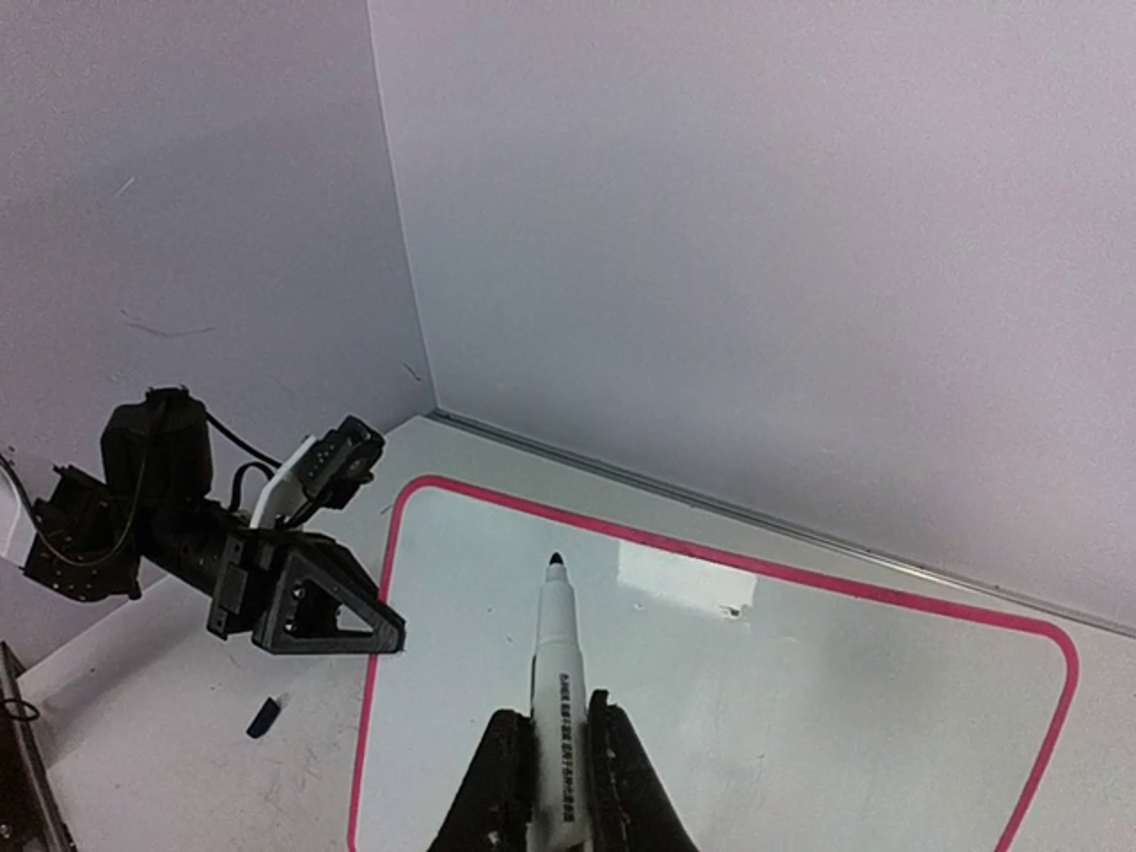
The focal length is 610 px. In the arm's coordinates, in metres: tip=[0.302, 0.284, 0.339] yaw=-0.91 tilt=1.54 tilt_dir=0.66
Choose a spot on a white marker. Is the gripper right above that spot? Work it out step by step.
White marker: pixel (561, 826)
Where the gripper would land: (568, 733)
Offset right in the image ≈ 0.000 m
Offset up in the image ≈ -0.021 m
Image right, in the arm's axes = (cos(yaw), sin(yaw)) = (cos(-0.91), sin(-0.91)) = (0.614, -0.790)
Image up, in the arm's axes = (-sin(yaw), cos(yaw)) = (0.790, 0.614)
Move = offset right × image right + offset up × image up = 0.000 × (0.614, -0.790) + (-0.021) × (0.790, 0.614) = (-0.017, -0.013) m
Target = tip + move = (0.302, 0.284) + (-0.017, -0.013) = (0.285, 0.271) m
Distance to move = √((-0.017)² + (-0.013)²) = 0.021 m
Lined up (within 0.02 m)? 0.021 ≥ 0.02, so no
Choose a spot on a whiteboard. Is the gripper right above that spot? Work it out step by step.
Whiteboard: pixel (813, 710)
Where the gripper would land: (568, 733)
Offset right in the image ≈ 0.096 m
Offset up in the image ≈ 0.083 m
Image right, in the arm's axes = (cos(yaw), sin(yaw)) = (cos(-0.91), sin(-0.91)) = (0.614, -0.790)
Image up, in the arm's axes = (-sin(yaw), cos(yaw)) = (0.790, 0.614)
Move = offset right × image right + offset up × image up = 0.096 × (0.614, -0.790) + 0.083 × (0.790, 0.614) = (0.125, -0.025) m
Target = tip + move = (0.302, 0.284) + (0.125, -0.025) = (0.427, 0.259) m
Distance to move = √(0.125² + (-0.025)²) = 0.127 m
Lined up (within 0.02 m)? 0.127 ≥ 0.02, so no
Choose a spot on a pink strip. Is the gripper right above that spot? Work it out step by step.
Pink strip: pixel (794, 575)
Where the gripper would land: (568, 733)
Offset right in the image ≈ 0.092 m
Offset up in the image ≈ 0.125 m
Image right, in the arm's axes = (cos(yaw), sin(yaw)) = (cos(-0.91), sin(-0.91)) = (0.614, -0.790)
Image up, in the arm's axes = (-sin(yaw), cos(yaw)) = (0.790, 0.614)
Move = offset right × image right + offset up × image up = 0.092 × (0.614, -0.790) + 0.125 × (0.790, 0.614) = (0.155, 0.004) m
Target = tip + move = (0.302, 0.284) + (0.155, 0.004) = (0.457, 0.288) m
Distance to move = √(0.155² + 0.004²) = 0.155 m
Lined up (within 0.02 m)? 0.155 ≥ 0.02, so no
